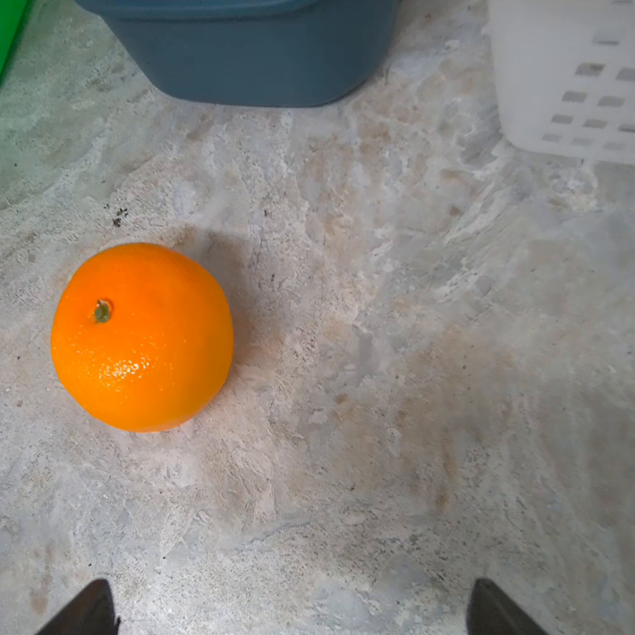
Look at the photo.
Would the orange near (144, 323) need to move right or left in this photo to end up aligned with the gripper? right
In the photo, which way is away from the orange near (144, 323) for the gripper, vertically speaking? down
